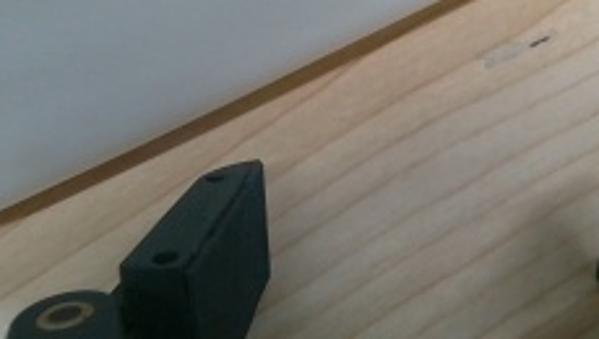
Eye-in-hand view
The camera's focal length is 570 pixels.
1. Is point (225, 264) more in the foreground than point (358, 149)?
Yes.
2. Kindly provide the distance between point (358, 149) and point (420, 123).
Roughly 1.5 centimetres.
3. Estimate the camera's range to point (225, 134).
I'd estimate 12.3 centimetres.
4. Measure the straight-line distance from point (196, 48) to point (373, 301).
5.5 centimetres or so.
5. Compare point (196, 48) with point (376, 87): which one is closer to the camera?
Point (196, 48).
